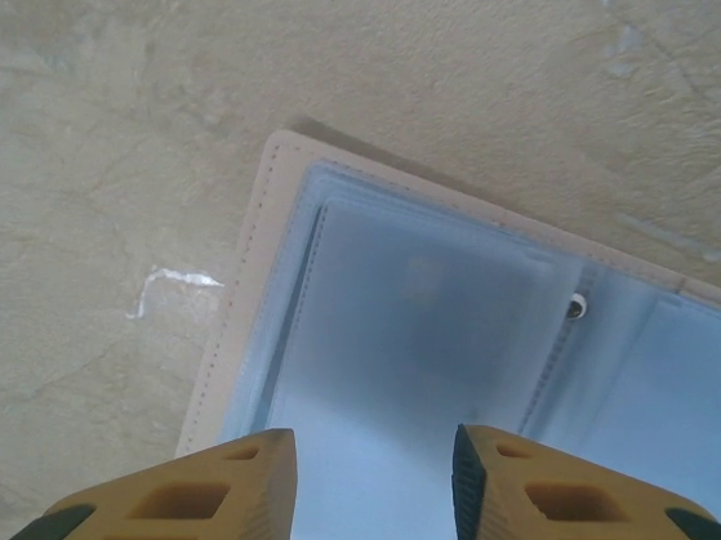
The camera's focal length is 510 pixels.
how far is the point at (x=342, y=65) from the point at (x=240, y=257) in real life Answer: 0.055 metres
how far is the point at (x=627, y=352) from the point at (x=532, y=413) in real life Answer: 0.027 metres
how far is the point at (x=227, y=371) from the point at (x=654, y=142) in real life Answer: 0.122 metres
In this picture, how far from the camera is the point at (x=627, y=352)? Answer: 0.117 metres
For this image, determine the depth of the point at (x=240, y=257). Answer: 0.136 metres
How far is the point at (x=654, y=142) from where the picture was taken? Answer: 0.112 metres
